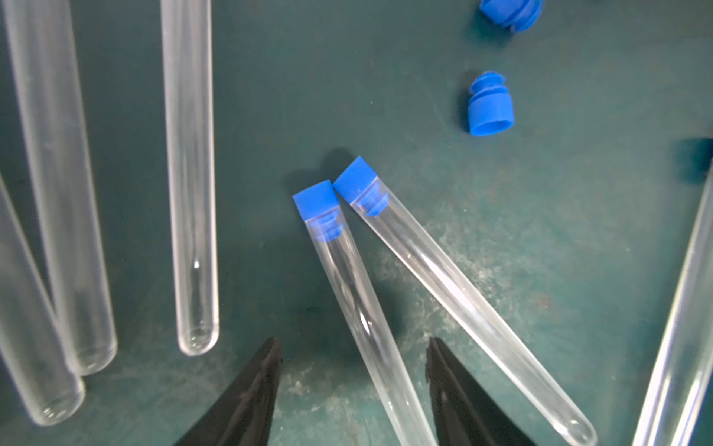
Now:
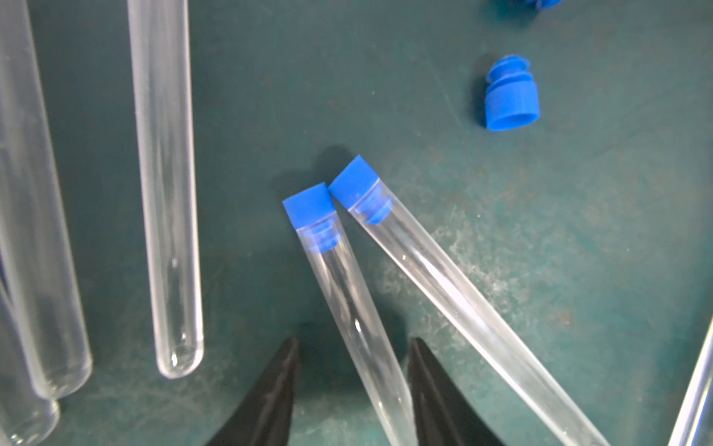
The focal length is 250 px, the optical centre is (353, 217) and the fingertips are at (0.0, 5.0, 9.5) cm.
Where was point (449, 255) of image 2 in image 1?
[440, 245]
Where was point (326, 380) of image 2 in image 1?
[329, 360]
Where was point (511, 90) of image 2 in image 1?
[490, 101]
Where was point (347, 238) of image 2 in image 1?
[349, 228]
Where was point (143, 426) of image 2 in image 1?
[161, 405]
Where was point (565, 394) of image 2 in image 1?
[547, 374]
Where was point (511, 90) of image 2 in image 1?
[489, 101]
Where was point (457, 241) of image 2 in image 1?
[446, 233]
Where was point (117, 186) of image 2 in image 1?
[144, 184]
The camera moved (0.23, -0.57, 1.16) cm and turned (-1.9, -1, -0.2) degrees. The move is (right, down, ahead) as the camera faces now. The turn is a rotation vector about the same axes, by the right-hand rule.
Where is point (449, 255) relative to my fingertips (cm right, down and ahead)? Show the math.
Match in image 1: (440, 245)
Lens distortion: small
Without the rotation = (440, 245) rotated by (1.9, 1, 0.2) degrees = (445, 237)
Shift in y = 237 - 255 = -18 px
Pixels from centre = 237 - 217 = 20 px
Depth = (focal length * move down - pixels from centre * move ahead) / shift = (250 * (-0.57) - 20 * 1.16) / (-18) = (-142.5 - 23.2) / (-18) = -165.7 / (-18) = 9.2 cm
Right of the camera = (x - centre x) * depth / focal length = (449 - 353) * 9.2 / 250 = 3.5 cm
Down from the camera = (y - centre y) * depth / focal length = (255 - 217) * 9.2 / 250 = 1.4 cm
From the fingertips = (right, down, depth) - fingertips = (3.5, 1.4, 9.2) - (0.0, 5.0, 9.5) = (3.5, -3.6, -0.3) cm
Between the fingers? no
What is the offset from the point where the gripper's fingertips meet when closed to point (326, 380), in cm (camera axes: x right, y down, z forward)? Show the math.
Match in image 1: (329, 360)
Lens distortion: small
Without the rotation = (329, 360) rotated by (1.9, 1, 0.2) degrees = (333, 349)
Shift in y = 349 - 380 = -31 px
Pixels from centre = 349 - 217 = 132 px
Depth = (focal length * move down - pixels from centre * move ahead) / shift = (250 * (-0.57) - 132 * 1.16) / (-31) = (-142.5 - 153.12) / (-31) = -295.62 / (-31) = 9.5 cm
Right of the camera ~ -1.1 cm
Down from the camera ~ 5.8 cm
From the fingertips = (right, down, depth) - fingertips = (-1.1, 5.8, 9.5) - (0.0, 5.0, 9.5) = (-1.1, 0.8, 0.0) cm
Between the fingers? yes
